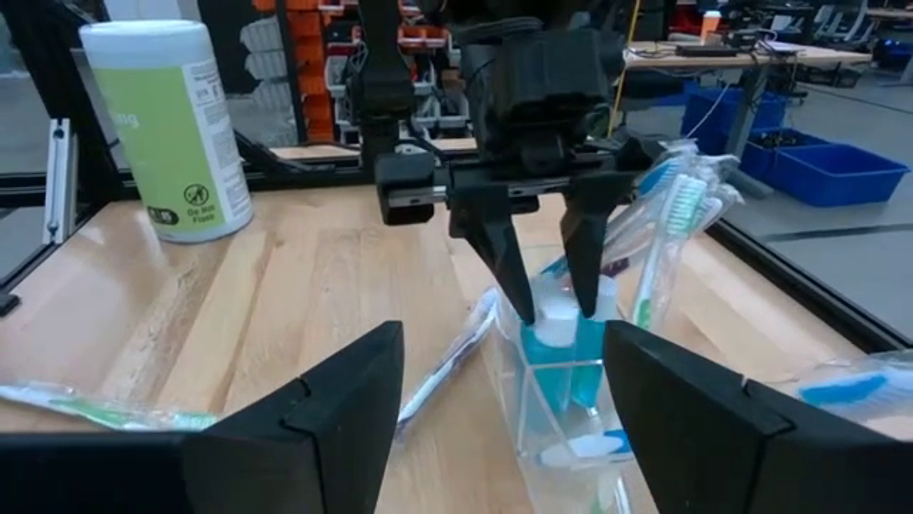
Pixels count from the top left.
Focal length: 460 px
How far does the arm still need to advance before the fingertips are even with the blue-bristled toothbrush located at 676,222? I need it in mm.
128 millimeters.

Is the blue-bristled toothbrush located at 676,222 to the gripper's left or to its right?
Right.

